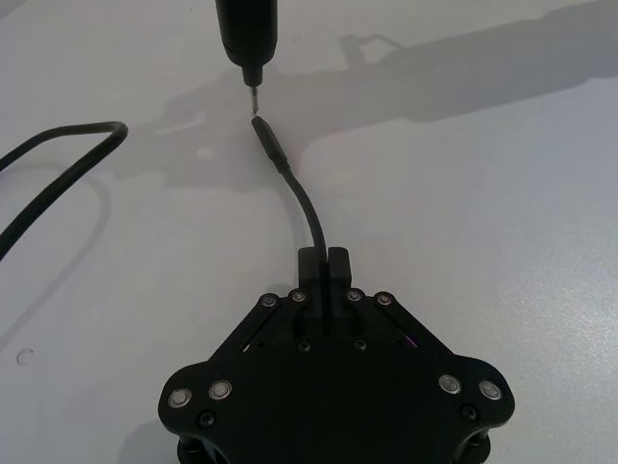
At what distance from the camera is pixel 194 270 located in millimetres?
221

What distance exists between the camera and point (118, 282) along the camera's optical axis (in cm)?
22.1

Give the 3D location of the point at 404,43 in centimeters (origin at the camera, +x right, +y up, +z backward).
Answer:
(7.2, 14.1, -28.9)

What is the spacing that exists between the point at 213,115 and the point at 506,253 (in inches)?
8.09

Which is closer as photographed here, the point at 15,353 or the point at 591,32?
the point at 15,353

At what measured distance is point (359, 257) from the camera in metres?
0.211

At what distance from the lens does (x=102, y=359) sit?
7.92 inches

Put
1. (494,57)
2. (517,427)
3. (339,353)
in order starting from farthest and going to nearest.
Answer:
(494,57), (517,427), (339,353)

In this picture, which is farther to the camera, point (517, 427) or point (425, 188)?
point (425, 188)

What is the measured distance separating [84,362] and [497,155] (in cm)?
26.2

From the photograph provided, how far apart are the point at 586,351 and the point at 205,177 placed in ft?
0.744

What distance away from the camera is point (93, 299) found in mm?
217

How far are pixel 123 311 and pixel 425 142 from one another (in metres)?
0.207

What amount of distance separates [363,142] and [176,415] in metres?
0.197

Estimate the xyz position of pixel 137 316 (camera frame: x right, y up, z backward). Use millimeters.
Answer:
(-94, -46, -211)

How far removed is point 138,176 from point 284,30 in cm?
16.3

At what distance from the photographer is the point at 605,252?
0.202 metres

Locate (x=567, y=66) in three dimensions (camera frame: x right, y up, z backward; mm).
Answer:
(178, 114, -264)

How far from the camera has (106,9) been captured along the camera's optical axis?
13.08 inches

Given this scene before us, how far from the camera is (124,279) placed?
22.2 centimetres

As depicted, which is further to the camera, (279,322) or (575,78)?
(575,78)

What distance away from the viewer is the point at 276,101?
27.2cm

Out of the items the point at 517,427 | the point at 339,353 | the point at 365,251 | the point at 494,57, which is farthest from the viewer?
the point at 494,57
